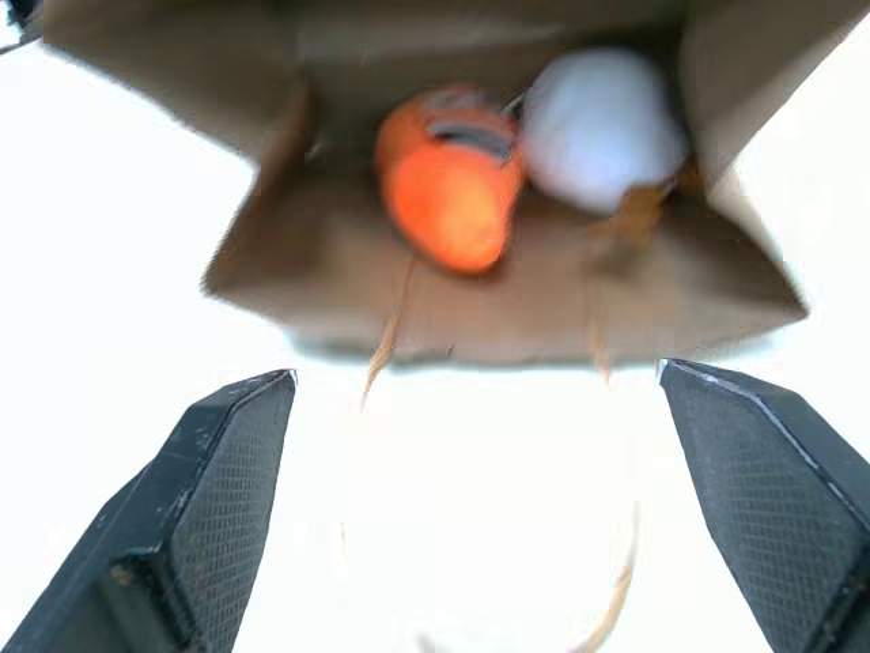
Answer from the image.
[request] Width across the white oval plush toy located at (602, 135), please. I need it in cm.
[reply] 5.7 cm
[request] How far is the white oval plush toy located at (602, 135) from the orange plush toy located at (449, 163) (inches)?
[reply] 2.4 in
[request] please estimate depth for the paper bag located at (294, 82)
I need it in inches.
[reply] 8.8 in
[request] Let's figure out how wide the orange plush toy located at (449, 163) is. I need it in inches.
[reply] 2.2 in
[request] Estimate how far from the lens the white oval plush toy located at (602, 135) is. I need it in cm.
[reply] 20.5 cm
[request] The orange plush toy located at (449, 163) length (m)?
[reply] 0.079 m
